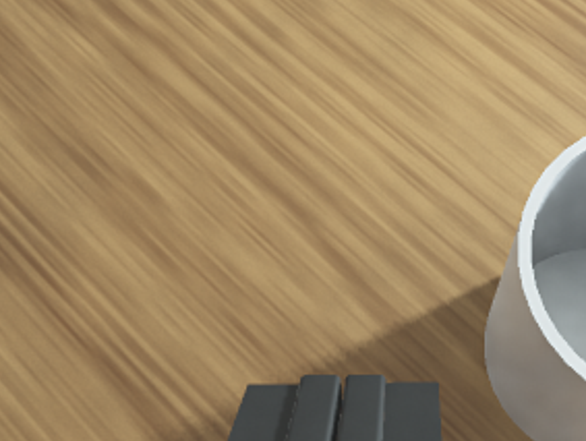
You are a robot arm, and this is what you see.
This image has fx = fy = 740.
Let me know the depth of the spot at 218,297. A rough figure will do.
0.26 meters
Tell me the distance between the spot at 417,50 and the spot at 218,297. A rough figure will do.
0.12 meters
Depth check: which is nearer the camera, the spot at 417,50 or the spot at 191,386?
the spot at 191,386
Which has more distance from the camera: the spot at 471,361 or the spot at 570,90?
the spot at 570,90
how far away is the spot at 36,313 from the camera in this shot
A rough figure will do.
0.27 meters
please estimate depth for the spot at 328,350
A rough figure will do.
0.25 meters
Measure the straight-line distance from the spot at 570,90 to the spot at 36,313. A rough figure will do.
0.21 meters
